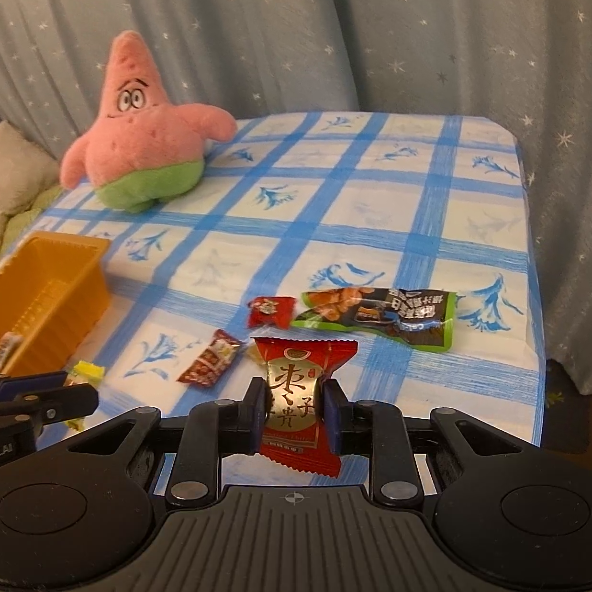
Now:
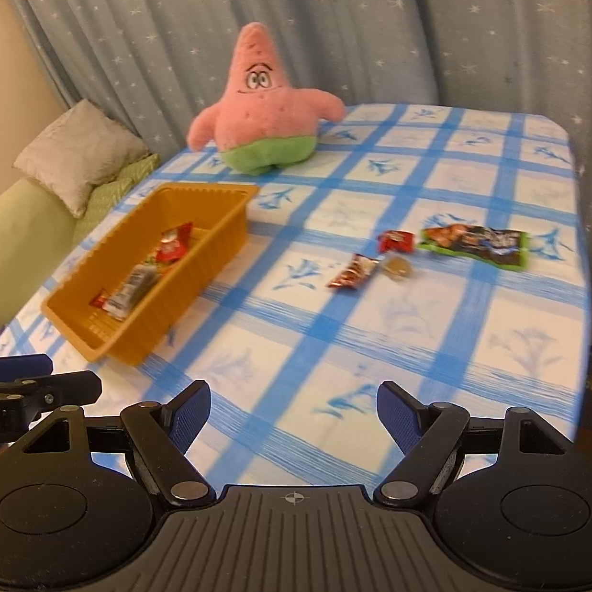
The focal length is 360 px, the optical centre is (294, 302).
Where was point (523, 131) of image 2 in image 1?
[458, 138]
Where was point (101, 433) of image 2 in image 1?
on the gripper
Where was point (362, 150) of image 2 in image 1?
[255, 173]
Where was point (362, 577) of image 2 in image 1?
on the gripper
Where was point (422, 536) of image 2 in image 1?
on the gripper
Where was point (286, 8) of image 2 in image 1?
[189, 11]
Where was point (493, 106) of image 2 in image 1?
[424, 108]
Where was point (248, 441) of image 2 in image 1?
hidden
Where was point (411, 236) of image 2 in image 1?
[291, 302]
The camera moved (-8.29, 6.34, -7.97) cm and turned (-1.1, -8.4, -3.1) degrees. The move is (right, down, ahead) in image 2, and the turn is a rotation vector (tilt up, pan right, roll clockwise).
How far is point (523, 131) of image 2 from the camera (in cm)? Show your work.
Same point in image 1: (458, 138)
Lens distortion: too large to triangulate
Estimated depth: about 44.5 cm
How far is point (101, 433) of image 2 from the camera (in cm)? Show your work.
Same point in image 1: it moves with the camera, so can't triangulate
Estimated depth: about 7.7 cm
